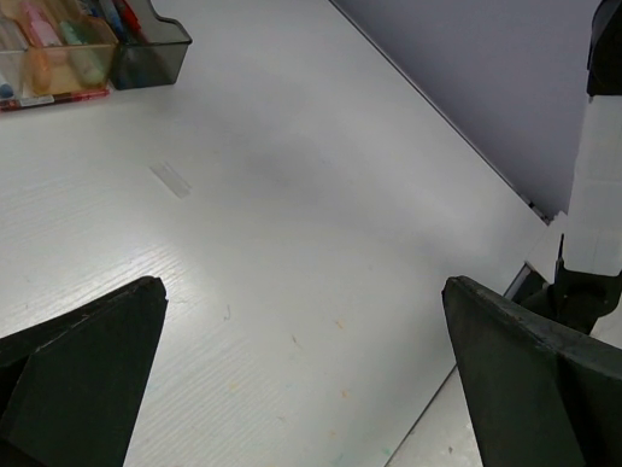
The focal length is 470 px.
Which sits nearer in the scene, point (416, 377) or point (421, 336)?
point (416, 377)

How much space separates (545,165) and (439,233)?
29.7 centimetres

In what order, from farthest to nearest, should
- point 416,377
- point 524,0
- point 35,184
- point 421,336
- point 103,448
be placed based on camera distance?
point 524,0
point 421,336
point 416,377
point 35,184
point 103,448

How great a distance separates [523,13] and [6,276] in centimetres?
75.2

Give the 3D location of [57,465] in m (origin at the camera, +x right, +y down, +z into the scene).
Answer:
(-0.049, 0.045, 0.092)

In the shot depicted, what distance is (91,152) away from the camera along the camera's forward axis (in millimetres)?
453

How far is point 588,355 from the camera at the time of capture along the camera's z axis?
8.1 cm

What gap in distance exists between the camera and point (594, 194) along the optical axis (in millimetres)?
427

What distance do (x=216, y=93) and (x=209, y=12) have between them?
0.164 meters

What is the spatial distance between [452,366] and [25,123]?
493 mm

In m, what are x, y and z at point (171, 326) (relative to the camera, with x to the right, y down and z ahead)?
(-0.117, 0.078, 0.399)

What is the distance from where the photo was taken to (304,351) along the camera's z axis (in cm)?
44.1

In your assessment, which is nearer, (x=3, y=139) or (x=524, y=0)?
(x=3, y=139)

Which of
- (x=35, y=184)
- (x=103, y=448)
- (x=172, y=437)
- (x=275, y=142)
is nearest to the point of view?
(x=103, y=448)

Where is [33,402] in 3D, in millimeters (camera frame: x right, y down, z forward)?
(-50, 30, 85)

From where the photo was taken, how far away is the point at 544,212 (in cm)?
81.3

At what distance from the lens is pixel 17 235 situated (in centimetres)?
38.2

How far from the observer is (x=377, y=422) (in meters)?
0.437

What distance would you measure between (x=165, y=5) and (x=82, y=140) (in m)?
0.271

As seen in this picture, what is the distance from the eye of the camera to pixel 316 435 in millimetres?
405

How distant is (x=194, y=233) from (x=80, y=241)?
100 mm

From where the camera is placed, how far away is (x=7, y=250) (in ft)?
1.223

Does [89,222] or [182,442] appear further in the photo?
[89,222]
